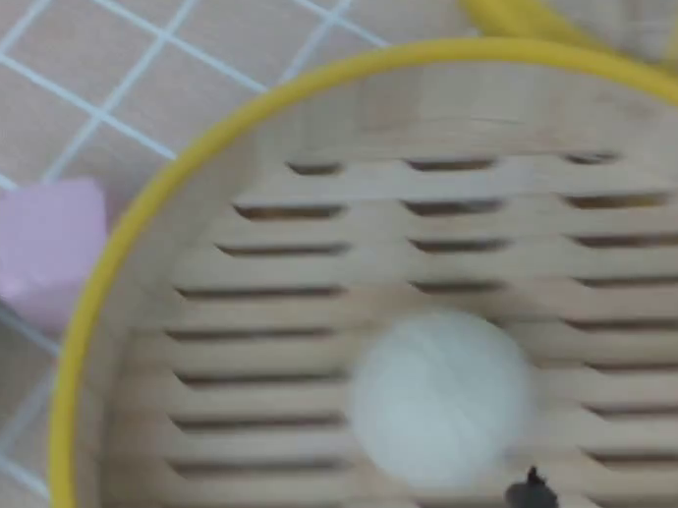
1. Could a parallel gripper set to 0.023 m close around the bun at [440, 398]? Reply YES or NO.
NO.
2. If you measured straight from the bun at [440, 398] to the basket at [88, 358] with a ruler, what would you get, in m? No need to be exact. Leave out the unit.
0.09
